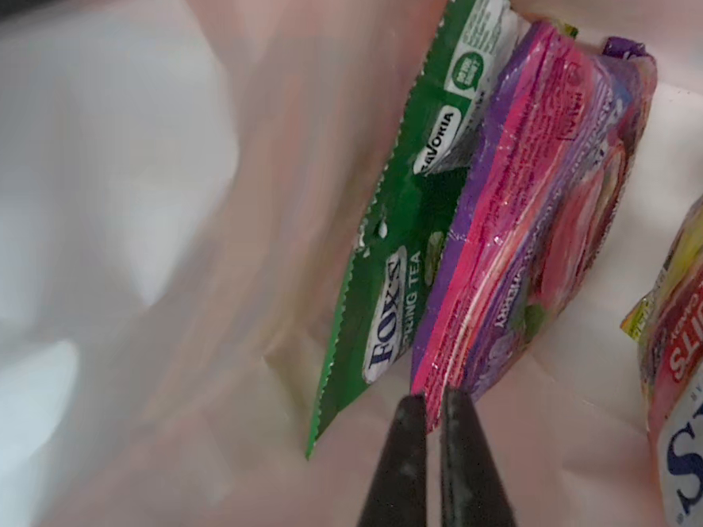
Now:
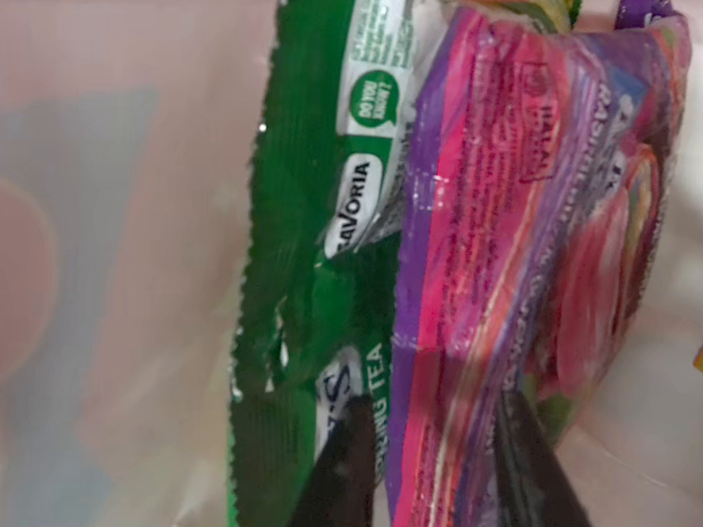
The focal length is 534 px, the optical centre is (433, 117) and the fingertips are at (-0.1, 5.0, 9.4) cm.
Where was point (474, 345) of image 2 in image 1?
[504, 244]
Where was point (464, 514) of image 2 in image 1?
[470, 370]
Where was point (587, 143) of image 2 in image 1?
[596, 123]
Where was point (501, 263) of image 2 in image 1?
[534, 189]
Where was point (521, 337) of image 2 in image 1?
[532, 247]
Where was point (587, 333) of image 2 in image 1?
[562, 267]
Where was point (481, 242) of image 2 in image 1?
[525, 172]
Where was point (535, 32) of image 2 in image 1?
[578, 50]
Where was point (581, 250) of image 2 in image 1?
[571, 203]
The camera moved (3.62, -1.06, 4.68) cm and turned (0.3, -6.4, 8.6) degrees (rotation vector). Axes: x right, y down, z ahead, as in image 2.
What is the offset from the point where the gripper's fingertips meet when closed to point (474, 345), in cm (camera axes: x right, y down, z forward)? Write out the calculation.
In image 1: (504, 244)
Lens distortion: small
With the camera's turn undone = (504, 244) rotated by (-0.3, 6.4, -8.6) degrees = (585, 233)
Disparity in y = 233 − 345 = -112 px
Pixels from centre = 233 − 117 = 116 px
Depth = (focal length × move down − pixels from centre × move ahead) / disparity = (534 × (-1.06) − 116 × 4.68) / (-112) = (-566.04 − 542.88) / (-112) = -1108.92 / (-112) = 9.9 cm
Right of the camera ≈ 0.8 cm
Down from the camera ≈ 3.9 cm
Offset = (right, down, depth) − fingertips = (0.8, 3.9, 9.9) − (-0.1, 5.0, 9.4) = (0.9, -1.1, 0.5) cm
Between the fingers? maybe
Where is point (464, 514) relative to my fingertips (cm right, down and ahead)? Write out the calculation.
In image 1: (470, 370)
Lens distortion: small
With the camera's turn undone = (470, 370) rotated by (-0.3, 6.4, -8.6) degrees = (569, 365)
Disparity in y = 365 − 514 = -149 px
Pixels from centre = 365 − 117 = 248 px
Depth = (focal length × move down − pixels from centre × move ahead) / disparity = (534 × (-1.06) − 248 × 4.68) / (-149) = (-566.04 − 1160.64) / (-149) = -1726.68 / (-149) = 11.6 cm
Right of the camera ≈ 0.7 cm
Down from the camera ≈ 8.0 cm
Offset = (right, down, depth) − fingertips = (0.7, 8.0, 11.6) − (-0.1, 5.0, 9.4) = (0.8, 3.0, 2.2) cm
Between the fingers? no
